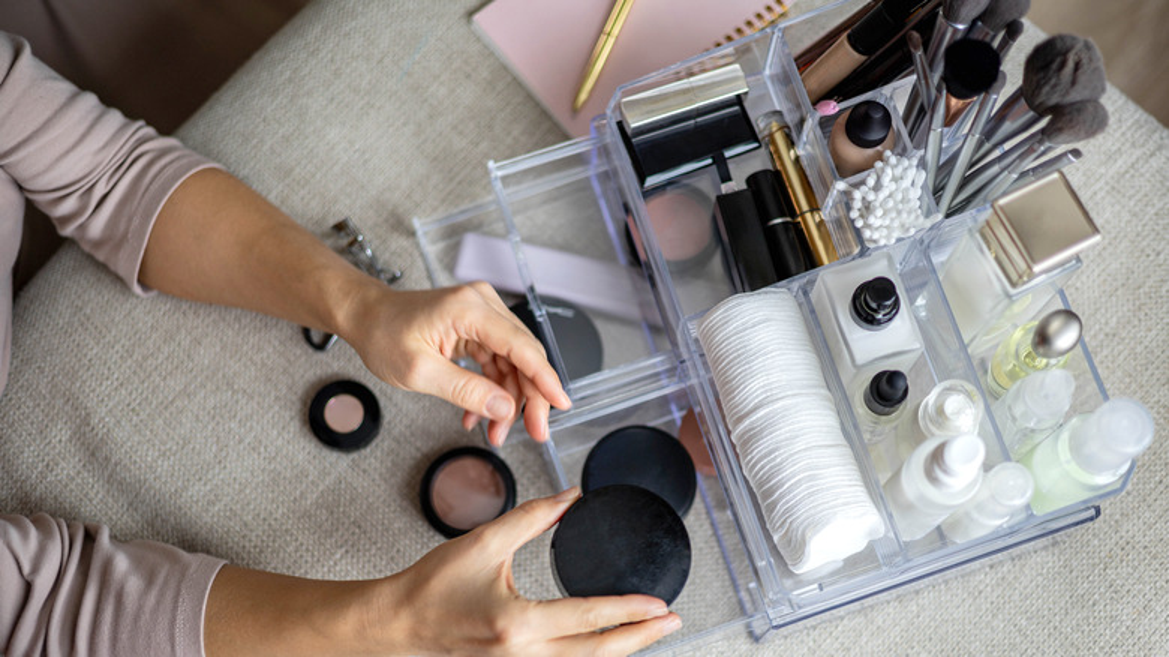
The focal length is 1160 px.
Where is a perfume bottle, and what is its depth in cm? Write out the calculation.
Location: (1016, 257)
Edges: (958, 327), (1075, 192)
Size in pixels = √((1075 − 958)² + (327 − 192)²) = 179 px
Physical size ≈ 8.6 cm
Depth = focal length × physical size / size in pixels = 1160 × 8.6 / 179 = 55.7 cm
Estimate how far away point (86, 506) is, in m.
0.727
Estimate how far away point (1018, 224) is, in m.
0.545
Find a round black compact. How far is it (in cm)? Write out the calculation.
Location: (621, 545)
Edges: (552, 542), (690, 551)
Size in pixels = √((690 − 552)² + (551 − 542)²) = 138 px
Physical size ≈ 7.6 cm
Depth = focal length × physical size / size in pixels = 1160 × 7.6 / 138 = 63.9 cm
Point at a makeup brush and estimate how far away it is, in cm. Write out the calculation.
Location: (1034, 149)
Edges: (958, 200), (1102, 105)
Size in pixels = √((1102 − 958)² + (200 − 105)²) = 173 px
Physical size ≈ 8.2 cm
Depth = focal length × physical size / size in pixels = 1160 × 8.2 / 173 = 55.0 cm
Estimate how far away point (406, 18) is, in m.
0.809
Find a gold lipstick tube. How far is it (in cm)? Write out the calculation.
Location: (801, 194)
Edges: (771, 122), (829, 261)
Size in pixels = √((829 − 771)² + (261 − 122)²) = 151 px
Physical size ≈ 8.4 cm
Depth = focal length × physical size / size in pixels = 1160 × 8.4 / 151 = 64.5 cm
